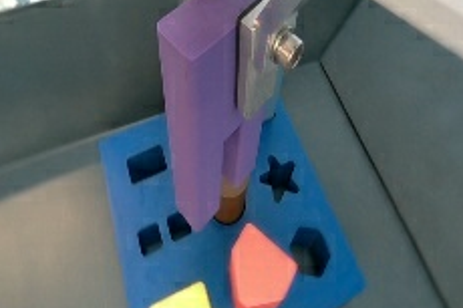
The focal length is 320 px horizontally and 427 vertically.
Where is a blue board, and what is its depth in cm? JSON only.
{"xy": [160, 258], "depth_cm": 32.5}
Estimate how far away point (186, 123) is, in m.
0.134
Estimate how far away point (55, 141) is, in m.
0.424
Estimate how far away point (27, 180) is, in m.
0.409
